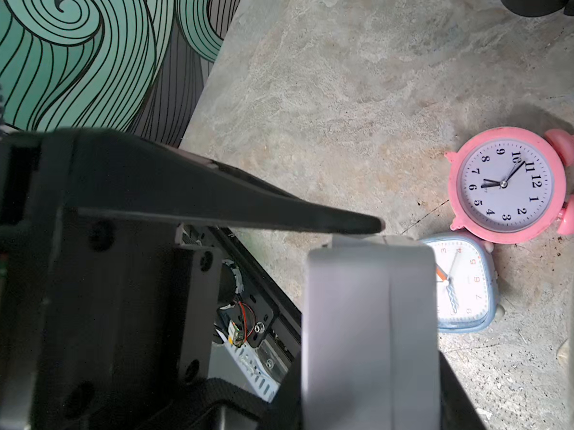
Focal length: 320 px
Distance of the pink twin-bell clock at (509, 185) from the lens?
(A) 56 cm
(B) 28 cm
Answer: (B) 28 cm
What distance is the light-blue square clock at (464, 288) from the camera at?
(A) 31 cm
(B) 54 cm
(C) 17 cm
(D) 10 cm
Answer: (A) 31 cm
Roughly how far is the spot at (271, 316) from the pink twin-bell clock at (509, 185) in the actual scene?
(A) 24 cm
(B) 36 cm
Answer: (B) 36 cm
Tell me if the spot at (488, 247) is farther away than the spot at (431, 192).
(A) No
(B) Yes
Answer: (A) No
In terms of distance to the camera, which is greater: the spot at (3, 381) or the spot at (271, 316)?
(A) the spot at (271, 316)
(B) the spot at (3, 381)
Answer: (A) the spot at (271, 316)
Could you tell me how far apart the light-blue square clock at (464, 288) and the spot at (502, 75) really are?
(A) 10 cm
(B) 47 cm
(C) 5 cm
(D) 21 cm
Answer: (D) 21 cm
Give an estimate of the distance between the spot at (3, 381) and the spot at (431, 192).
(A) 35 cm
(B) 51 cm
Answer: (A) 35 cm
